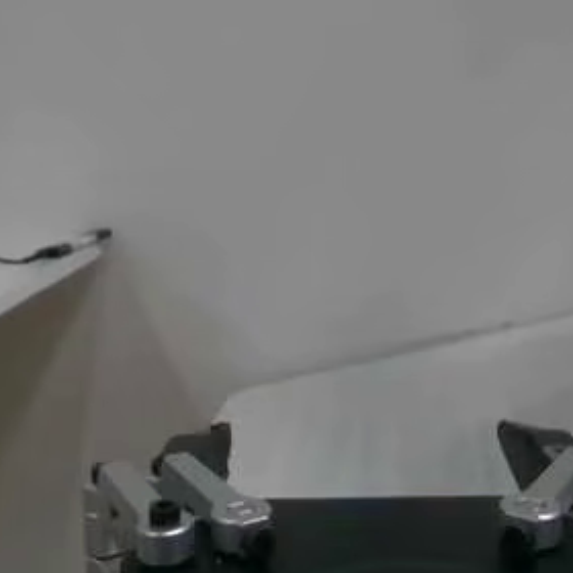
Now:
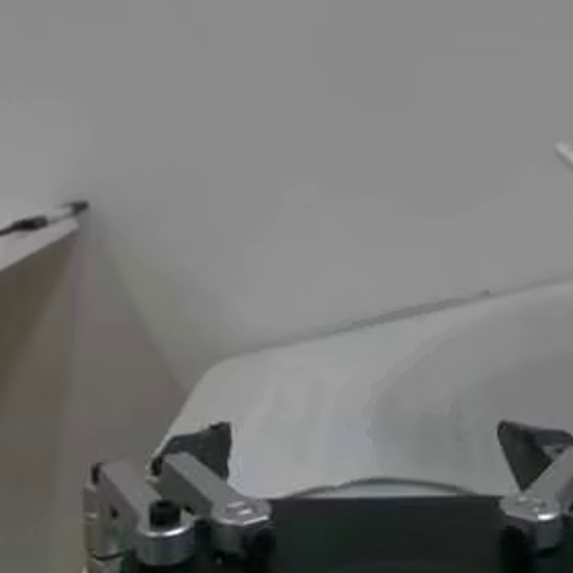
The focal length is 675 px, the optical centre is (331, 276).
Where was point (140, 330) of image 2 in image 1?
[160, 358]
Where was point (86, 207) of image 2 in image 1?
[110, 235]
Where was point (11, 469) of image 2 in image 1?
[27, 497]
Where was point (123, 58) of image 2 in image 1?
[149, 89]
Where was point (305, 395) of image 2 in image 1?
[330, 425]
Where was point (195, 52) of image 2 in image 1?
[220, 83]
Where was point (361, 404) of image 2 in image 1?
[386, 434]
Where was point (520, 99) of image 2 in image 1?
[542, 131]
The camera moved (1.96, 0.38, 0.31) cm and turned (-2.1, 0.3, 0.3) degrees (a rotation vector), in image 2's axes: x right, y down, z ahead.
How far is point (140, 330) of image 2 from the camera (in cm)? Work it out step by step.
Match in image 1: (160, 358)
Lens distortion: small
With the camera's turn undone = (160, 358) rotated by (2.1, -0.3, -0.3) degrees = (157, 334)
Disparity in x = 157 − 140 = 17 px
Pixels from centre = 157 − 331 = -174 px
Depth = (focal length × move right − pixels from centre × move ahead) / disparity = (675 × 1.96 − (-174) × 0.31) / 17 = (1323 − (-53.94)) / 17 = 1376.94 / 17 = 81.0 cm
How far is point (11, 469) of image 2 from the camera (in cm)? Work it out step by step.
Match in image 1: (27, 497)
Lens distortion: small
With the camera's turn undone = (27, 497) rotated by (2.1, -0.3, -0.3) degrees = (27, 472)
Disparity in x = 27 − 11 = 16 px
Pixels from centre = 27 − 331 = -304 px
Depth = (focal length × move right − pixels from centre × move ahead) / disparity = (675 × 1.96 − (-304) × 0.31) / 16 = (1323 − (-94.24)) / 16 = 1417.24 / 16 = 88.6 cm
